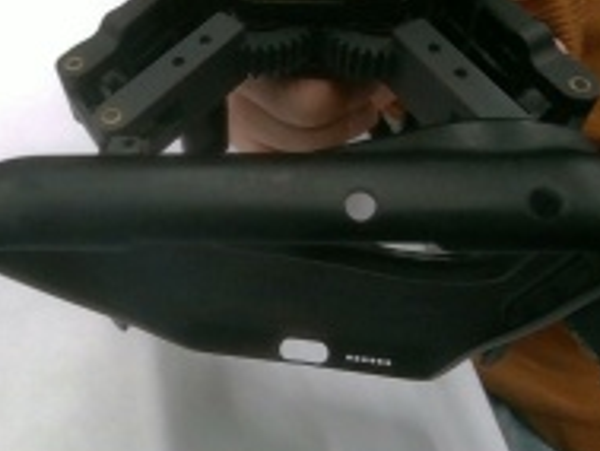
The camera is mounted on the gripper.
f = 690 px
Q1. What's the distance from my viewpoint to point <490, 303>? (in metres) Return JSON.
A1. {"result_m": 0.099}

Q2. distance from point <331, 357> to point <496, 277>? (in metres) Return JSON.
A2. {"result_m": 0.030}

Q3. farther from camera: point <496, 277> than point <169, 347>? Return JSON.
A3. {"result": false}

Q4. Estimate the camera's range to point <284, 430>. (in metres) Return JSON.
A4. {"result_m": 0.243}

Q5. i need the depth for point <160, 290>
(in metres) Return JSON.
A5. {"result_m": 0.099}

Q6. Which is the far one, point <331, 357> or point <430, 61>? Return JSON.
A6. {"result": "point <430, 61>"}

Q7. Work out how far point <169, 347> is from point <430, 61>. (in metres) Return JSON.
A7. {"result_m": 0.143}

